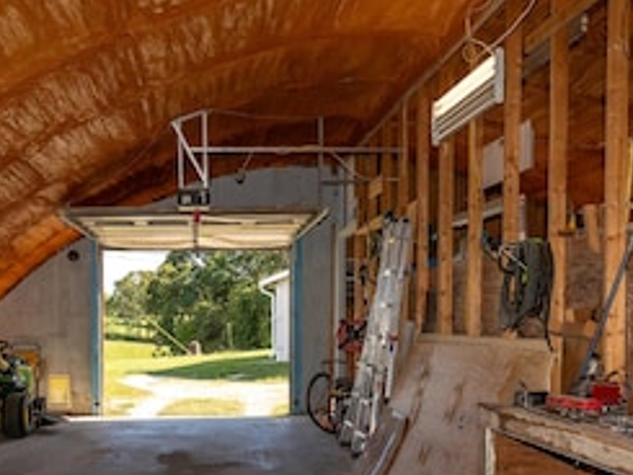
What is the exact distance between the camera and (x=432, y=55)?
21.4 feet

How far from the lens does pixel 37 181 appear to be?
6434 millimetres

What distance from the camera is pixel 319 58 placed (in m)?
6.33

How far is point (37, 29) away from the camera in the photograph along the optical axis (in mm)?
4026

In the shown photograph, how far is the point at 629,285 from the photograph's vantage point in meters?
3.76

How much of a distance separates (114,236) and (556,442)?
753 cm

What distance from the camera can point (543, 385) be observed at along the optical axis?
417 centimetres

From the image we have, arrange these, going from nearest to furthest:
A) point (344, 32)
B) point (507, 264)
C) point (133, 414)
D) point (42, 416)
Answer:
1. point (507, 264)
2. point (344, 32)
3. point (42, 416)
4. point (133, 414)

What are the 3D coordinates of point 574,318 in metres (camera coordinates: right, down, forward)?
(1.51, 0.53, 4.14)

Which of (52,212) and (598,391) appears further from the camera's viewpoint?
(52,212)

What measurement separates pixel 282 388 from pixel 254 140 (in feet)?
26.2

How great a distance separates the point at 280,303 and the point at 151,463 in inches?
598

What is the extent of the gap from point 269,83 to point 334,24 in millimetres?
1383

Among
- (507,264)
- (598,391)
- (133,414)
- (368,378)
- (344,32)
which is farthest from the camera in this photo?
(133,414)

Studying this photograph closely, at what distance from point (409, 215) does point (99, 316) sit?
5.63 metres

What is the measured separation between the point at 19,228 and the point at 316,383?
5033mm

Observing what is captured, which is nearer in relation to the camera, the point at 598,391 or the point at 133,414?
the point at 598,391

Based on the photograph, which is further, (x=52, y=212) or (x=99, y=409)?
(x=99, y=409)

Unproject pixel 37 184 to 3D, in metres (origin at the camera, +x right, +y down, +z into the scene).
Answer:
(-2.98, -0.54, 6.49)

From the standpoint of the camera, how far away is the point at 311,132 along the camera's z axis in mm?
9332

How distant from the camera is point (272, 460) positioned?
6.58m

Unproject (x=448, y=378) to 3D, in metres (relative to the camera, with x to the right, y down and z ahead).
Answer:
(1.00, 1.15, 5.22)

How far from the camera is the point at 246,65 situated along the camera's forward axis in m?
6.11
